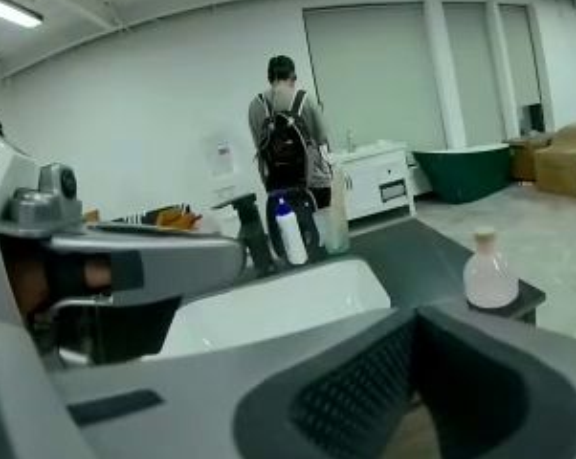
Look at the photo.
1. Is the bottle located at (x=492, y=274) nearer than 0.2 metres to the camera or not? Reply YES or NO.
NO
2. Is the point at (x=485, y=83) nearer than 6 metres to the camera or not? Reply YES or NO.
YES
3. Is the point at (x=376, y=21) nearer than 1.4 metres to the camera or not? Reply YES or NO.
NO
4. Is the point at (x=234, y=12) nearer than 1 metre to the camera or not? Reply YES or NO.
NO
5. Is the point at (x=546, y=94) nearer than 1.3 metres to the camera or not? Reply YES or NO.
NO
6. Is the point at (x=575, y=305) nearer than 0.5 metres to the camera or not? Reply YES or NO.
NO
